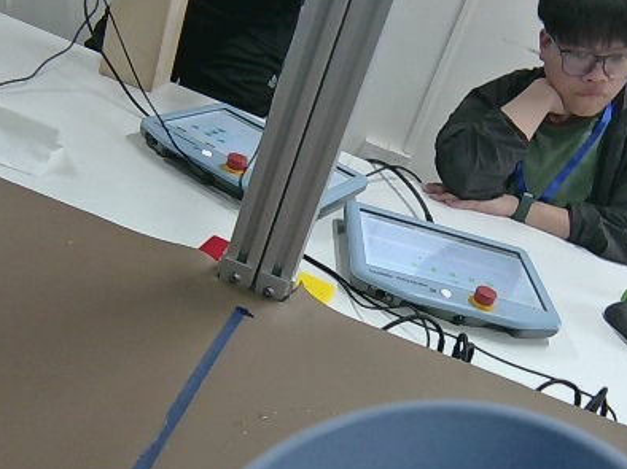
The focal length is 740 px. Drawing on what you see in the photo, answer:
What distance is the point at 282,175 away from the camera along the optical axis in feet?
1.96

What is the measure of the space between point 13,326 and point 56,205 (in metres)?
0.18

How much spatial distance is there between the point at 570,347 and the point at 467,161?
418 millimetres

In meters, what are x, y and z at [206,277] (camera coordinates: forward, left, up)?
(0.655, 0.094, -0.038)

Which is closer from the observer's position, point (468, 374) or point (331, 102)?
point (331, 102)

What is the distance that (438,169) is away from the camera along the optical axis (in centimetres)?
132.2

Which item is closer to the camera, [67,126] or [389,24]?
[389,24]

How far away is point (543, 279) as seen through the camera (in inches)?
44.77

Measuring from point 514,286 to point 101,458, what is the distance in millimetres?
698

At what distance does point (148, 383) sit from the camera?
1.706 ft

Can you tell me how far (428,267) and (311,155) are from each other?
0.43 m

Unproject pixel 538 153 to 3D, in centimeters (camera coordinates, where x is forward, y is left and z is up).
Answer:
(139.3, -43.0, 15.5)

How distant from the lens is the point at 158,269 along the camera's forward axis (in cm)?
64.6

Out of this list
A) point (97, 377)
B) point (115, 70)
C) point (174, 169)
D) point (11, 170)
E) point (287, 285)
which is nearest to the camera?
point (97, 377)

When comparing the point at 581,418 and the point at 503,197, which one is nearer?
the point at 581,418

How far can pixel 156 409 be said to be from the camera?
50.2 centimetres

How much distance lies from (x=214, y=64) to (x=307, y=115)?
104.6cm

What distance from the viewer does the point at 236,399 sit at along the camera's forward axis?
53.4 centimetres

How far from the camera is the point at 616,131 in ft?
4.47

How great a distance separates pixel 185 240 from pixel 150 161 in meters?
0.20

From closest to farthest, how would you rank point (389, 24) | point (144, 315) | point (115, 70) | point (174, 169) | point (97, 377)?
point (97, 377), point (389, 24), point (144, 315), point (174, 169), point (115, 70)

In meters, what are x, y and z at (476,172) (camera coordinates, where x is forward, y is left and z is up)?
(1.267, -0.282, 0.108)

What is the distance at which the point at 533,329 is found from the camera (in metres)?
0.93
